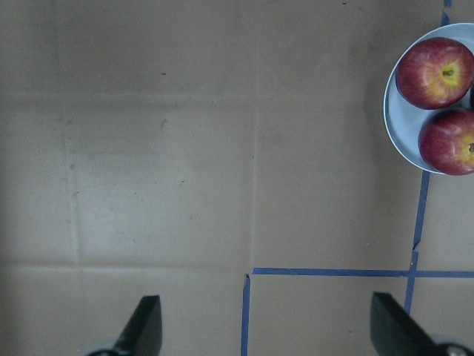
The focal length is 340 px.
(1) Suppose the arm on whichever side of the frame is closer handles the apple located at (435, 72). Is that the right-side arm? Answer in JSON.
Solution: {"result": "yes"}
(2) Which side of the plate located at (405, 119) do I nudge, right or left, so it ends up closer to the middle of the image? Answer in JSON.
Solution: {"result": "right"}
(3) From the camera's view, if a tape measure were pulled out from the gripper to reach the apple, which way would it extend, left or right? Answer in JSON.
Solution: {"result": "right"}
